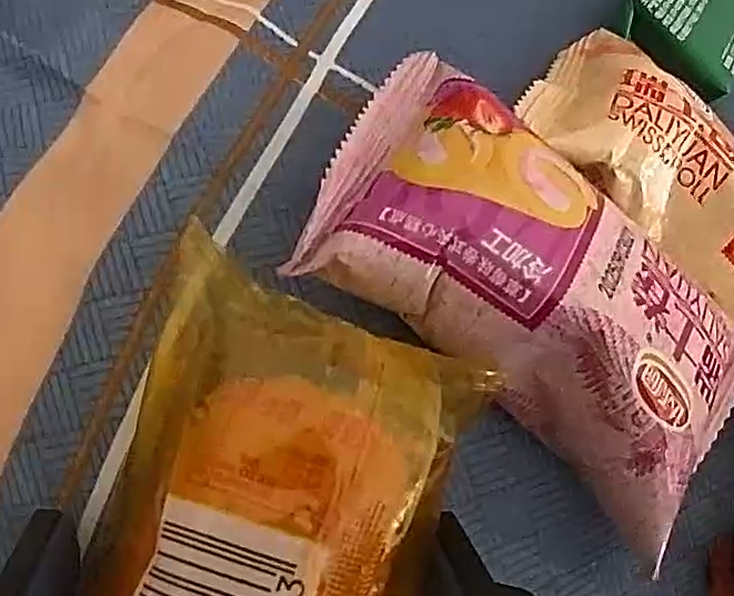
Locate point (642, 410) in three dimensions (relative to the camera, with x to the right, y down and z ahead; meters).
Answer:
(0.049, 0.018, 0.112)

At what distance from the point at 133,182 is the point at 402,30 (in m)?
0.082

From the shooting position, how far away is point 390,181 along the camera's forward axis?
0.380 ft

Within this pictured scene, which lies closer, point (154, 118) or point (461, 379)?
point (461, 379)

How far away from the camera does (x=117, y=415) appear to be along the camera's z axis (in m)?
0.118

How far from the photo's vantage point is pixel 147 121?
0.140m

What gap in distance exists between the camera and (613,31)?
183 millimetres

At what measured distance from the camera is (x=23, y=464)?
110 mm

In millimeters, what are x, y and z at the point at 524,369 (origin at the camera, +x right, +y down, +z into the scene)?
(28, 12, 116)

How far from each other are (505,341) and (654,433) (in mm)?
33

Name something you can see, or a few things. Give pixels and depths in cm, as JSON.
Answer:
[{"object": "yellow cake pack", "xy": [242, 587], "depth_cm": 7.5}, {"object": "pink roll", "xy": [530, 299], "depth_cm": 11.0}]

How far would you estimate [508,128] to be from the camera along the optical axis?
0.123 m

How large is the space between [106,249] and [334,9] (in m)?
0.087

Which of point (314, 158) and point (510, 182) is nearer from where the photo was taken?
point (510, 182)

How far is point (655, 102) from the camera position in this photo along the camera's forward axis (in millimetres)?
143

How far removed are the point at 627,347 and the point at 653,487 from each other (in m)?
0.028

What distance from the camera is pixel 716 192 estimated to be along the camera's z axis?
0.145m

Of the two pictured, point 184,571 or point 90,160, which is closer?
point 184,571
